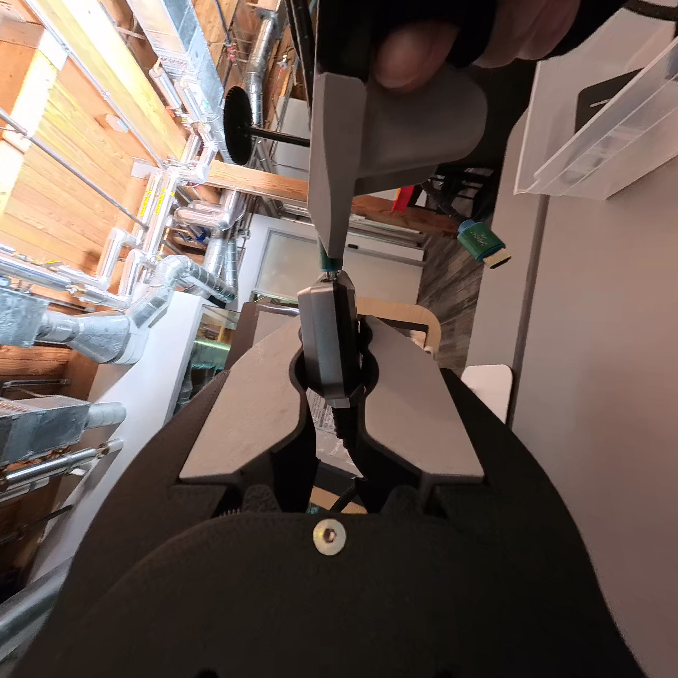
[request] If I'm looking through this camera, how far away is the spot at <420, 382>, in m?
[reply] 0.088 meters
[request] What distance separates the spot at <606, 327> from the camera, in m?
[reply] 0.299 meters
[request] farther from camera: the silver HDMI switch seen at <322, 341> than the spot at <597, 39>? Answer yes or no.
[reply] No
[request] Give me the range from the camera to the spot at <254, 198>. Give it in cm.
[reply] 425.5 centimeters
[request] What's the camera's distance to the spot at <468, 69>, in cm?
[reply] 79.8 centimeters
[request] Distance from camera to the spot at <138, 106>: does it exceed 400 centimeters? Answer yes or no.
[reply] No
